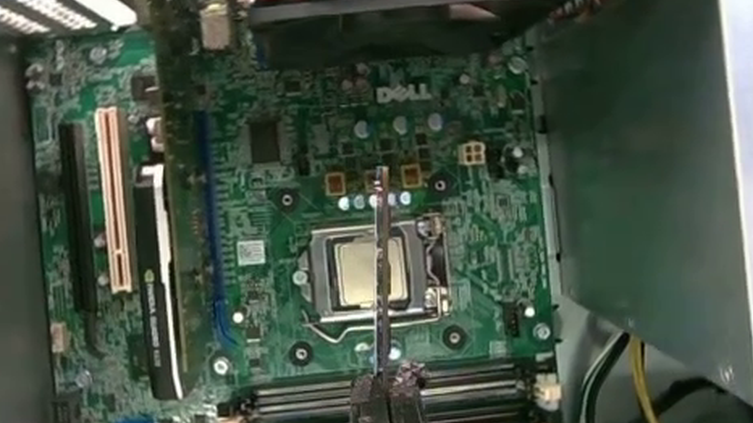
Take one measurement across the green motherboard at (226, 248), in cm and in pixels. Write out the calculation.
Actual span ≈ 24.1 cm
Opposite edges: (46, 266), (541, 219)
Apparent span = √((541 − 46)² + (266 − 219)²) = 497 px
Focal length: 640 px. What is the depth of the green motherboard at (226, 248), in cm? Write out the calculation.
Distance = focal length × actual span ÷ apparent span = 640 × 24.1 ÷ 497 = 31.0 cm
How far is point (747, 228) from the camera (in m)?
0.175
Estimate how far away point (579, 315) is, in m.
0.326
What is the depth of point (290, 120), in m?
0.312
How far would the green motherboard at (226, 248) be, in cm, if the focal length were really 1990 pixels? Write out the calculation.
Distance = focal length × actual span ÷ apparent span = 1990 × 24.1 ÷ 497 = 96.5 cm
